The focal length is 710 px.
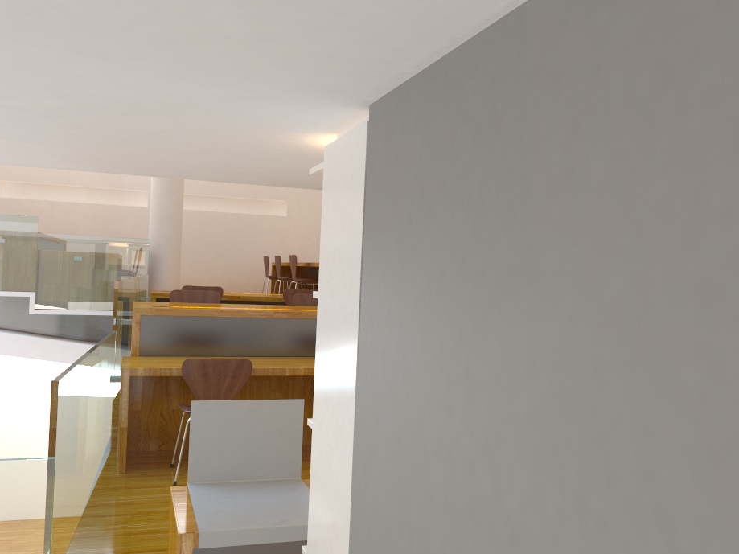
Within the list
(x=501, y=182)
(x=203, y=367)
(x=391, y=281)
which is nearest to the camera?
(x=501, y=182)

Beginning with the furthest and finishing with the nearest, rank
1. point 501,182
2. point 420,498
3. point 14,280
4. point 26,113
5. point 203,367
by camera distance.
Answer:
point 14,280, point 203,367, point 26,113, point 420,498, point 501,182

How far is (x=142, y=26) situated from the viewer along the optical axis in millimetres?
1022

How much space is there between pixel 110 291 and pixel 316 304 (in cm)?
278

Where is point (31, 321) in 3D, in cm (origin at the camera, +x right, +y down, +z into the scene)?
(-351, 46, 739)

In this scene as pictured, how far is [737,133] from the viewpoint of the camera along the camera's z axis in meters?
0.55

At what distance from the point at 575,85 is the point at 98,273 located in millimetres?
7308

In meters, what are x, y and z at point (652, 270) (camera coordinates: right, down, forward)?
(0.25, -0.01, 0.64)

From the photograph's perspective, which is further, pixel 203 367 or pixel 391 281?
pixel 203 367

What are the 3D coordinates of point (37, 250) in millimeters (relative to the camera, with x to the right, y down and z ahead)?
(-3353, -268, 7181)

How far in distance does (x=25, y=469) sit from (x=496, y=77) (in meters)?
2.33

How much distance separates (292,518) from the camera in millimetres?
2493

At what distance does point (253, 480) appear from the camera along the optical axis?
2.91m

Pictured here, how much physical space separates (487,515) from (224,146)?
142 centimetres

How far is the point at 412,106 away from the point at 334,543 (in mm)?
953

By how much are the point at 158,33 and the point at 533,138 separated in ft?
1.91

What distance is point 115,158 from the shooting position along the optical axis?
2.36 metres

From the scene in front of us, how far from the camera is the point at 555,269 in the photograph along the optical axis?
0.79m

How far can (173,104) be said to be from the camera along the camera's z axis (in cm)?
152

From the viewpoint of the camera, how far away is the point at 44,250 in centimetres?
721

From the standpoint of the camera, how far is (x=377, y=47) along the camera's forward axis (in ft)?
3.52

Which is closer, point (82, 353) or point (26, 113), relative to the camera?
point (26, 113)

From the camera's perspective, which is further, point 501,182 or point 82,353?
point 82,353
